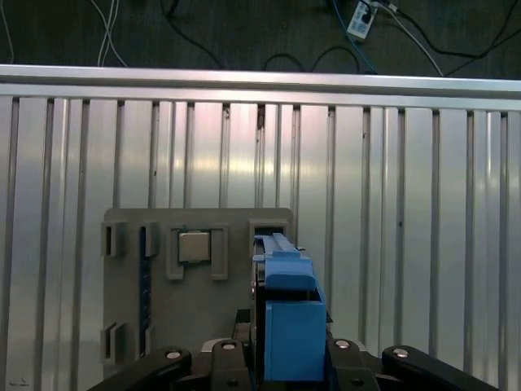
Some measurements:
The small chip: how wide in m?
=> Around 0.032m.
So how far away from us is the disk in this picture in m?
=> Around 0.111m.
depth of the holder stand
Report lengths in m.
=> Around 0.349m.
